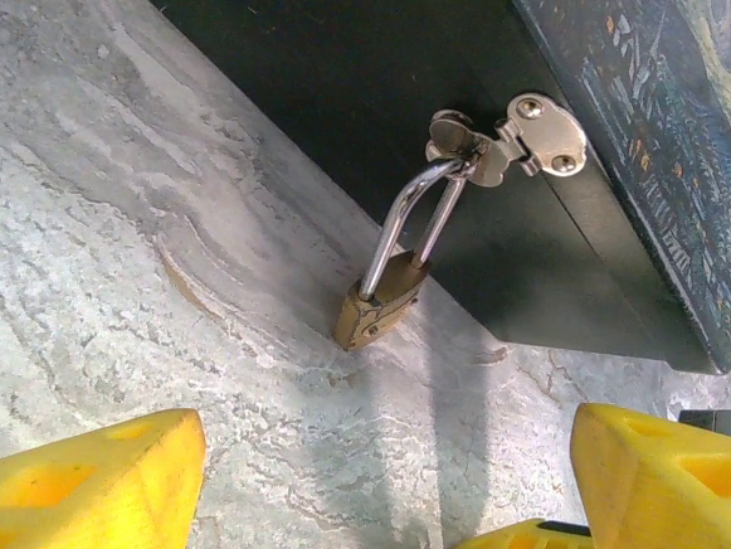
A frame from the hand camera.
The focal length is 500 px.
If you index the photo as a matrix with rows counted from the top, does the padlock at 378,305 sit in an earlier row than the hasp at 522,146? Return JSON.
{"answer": "no"}
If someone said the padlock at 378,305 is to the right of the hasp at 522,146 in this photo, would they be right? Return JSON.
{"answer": "no"}
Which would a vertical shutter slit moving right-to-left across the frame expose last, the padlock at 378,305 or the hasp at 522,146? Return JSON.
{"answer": "the padlock"}
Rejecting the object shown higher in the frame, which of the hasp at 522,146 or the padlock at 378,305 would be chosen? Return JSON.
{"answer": "the padlock"}
